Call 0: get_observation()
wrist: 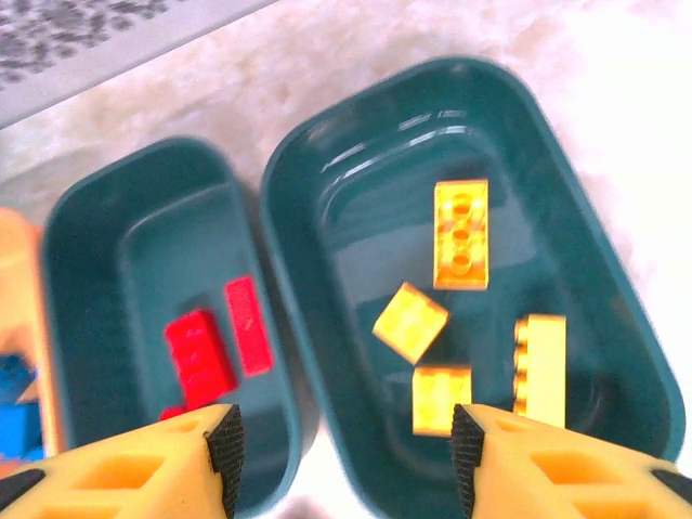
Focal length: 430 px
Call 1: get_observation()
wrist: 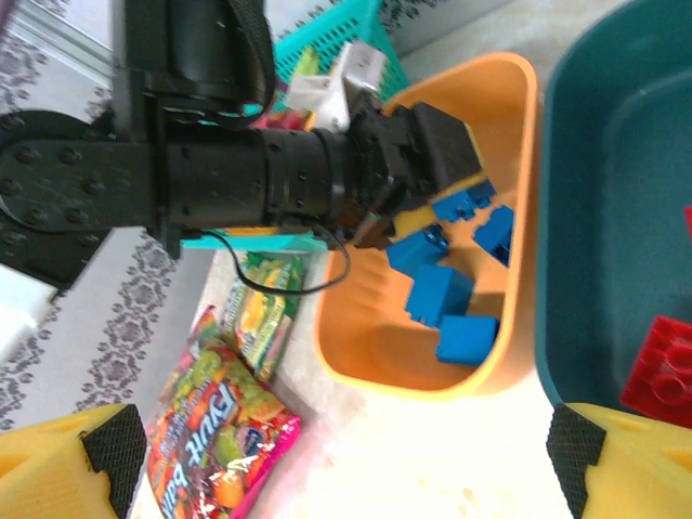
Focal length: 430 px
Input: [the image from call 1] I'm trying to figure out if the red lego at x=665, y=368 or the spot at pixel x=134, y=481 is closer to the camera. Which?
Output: spot at pixel x=134, y=481
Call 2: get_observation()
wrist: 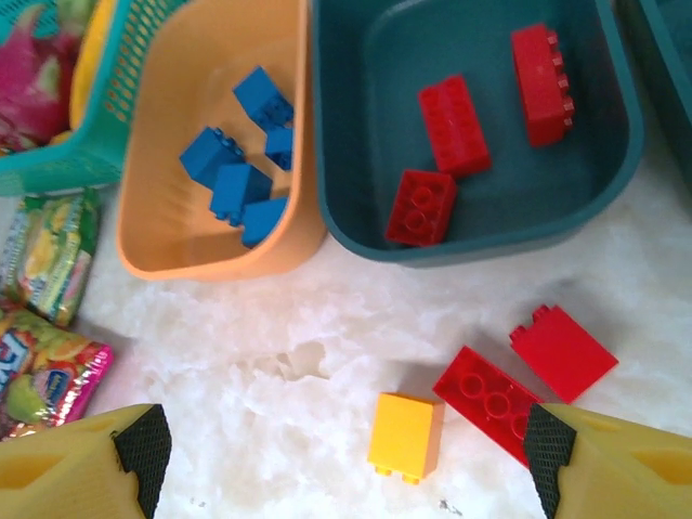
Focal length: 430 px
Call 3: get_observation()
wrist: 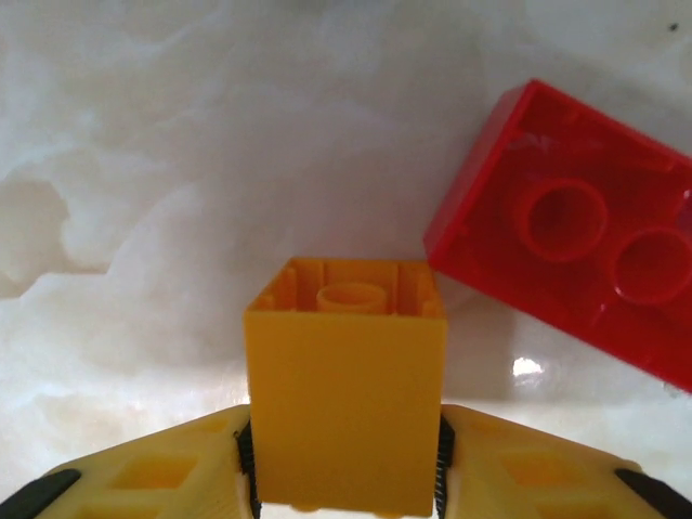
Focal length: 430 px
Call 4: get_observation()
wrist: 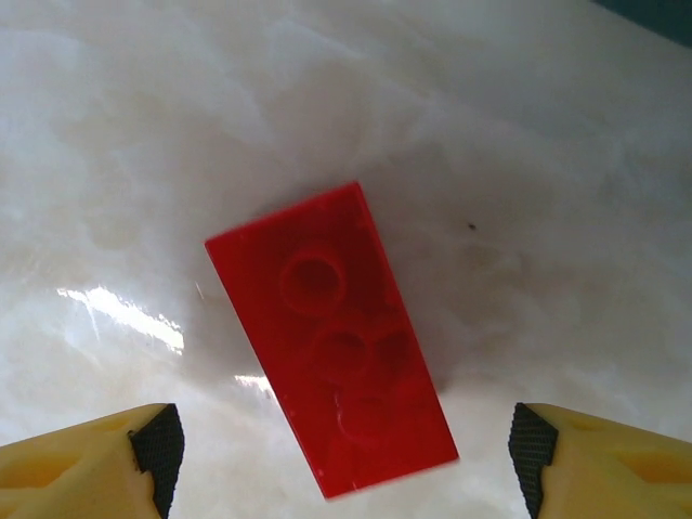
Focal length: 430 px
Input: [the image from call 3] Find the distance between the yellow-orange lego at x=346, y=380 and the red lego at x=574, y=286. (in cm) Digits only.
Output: 4.1
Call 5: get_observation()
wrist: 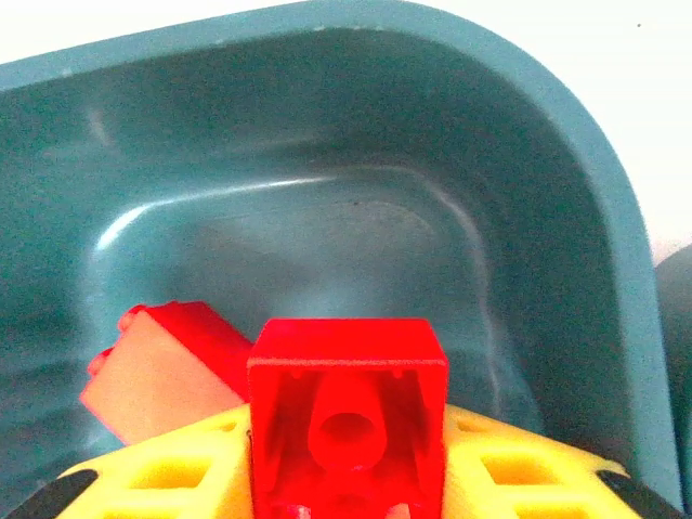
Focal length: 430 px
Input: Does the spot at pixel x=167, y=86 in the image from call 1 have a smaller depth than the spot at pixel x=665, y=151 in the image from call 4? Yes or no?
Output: No
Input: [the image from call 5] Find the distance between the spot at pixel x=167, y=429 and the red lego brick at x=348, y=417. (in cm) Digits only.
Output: 6.1
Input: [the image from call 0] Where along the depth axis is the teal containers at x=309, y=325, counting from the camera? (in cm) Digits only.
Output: 24.7
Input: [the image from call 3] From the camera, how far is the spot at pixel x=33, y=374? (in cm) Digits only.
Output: 11.4
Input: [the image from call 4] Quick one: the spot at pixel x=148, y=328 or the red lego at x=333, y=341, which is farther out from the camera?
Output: spot at pixel x=148, y=328
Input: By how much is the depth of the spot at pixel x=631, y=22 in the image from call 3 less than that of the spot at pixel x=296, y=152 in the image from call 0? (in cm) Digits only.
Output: 19.0
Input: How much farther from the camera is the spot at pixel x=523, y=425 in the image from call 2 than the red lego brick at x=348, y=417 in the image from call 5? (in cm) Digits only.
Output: 14.2
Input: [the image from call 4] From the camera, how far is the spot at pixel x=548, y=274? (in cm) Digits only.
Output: 10.5
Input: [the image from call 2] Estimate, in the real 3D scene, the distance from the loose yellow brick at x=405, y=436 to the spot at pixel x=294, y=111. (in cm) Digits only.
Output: 26.7
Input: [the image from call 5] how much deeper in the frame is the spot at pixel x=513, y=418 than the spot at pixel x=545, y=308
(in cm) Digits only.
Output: 2.3
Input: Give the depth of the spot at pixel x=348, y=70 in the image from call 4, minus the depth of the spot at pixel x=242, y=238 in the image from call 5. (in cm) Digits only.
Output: -4.5
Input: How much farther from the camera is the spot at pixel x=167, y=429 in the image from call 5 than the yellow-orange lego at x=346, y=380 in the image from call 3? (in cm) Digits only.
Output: 3.9
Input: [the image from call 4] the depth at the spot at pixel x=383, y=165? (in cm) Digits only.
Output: 9.9
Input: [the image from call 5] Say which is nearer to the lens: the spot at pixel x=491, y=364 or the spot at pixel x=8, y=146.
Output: spot at pixel x=8, y=146
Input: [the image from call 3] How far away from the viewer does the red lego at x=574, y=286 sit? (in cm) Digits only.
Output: 6.9
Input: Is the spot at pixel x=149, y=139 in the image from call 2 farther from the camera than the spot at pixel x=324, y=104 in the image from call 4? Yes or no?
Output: Yes
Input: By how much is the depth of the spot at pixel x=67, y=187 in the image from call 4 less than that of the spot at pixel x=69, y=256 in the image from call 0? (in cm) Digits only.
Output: 21.8
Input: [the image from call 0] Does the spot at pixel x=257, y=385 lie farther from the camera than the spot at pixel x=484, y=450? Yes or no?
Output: Yes
